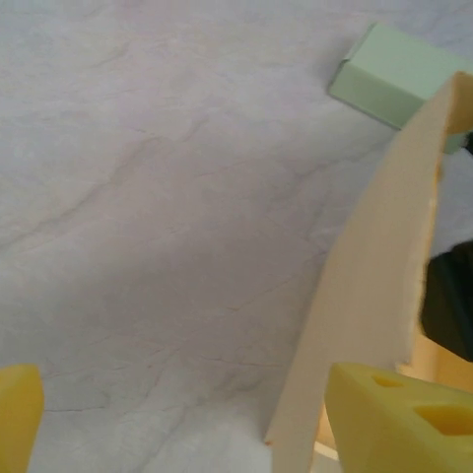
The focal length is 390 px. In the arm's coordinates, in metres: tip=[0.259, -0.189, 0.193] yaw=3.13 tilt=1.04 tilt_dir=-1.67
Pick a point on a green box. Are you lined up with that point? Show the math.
Green box: pixel (390, 73)
Going straight down, the gripper lands at: (142, 448)
Gap right in the picture ≈ 0.238 m
Gap up in the picture ≈ 0.341 m
Picture right, in the arm's axes = (cos(yaw), sin(yaw)) = (cos(3.13), sin(3.13)) = (-1.000, 0.012)
Picture up, in the arm's axes = (-sin(yaw), cos(yaw)) = (-0.012, -1.000)
Move = gap right * picture right + gap up * picture up = 0.238 * (-1.000, 0.012) + 0.341 * (-0.012, -1.000) = (-0.242, -0.338) m
Target = tip + move = (0.259, -0.189) + (-0.242, -0.338) = (0.017, -0.527) m
Length of the move = sqrt((-0.242)^2 + (-0.338)^2) = 0.416 m
Lined up (within 0.02 m)? 0.416 >= 0.02, so no
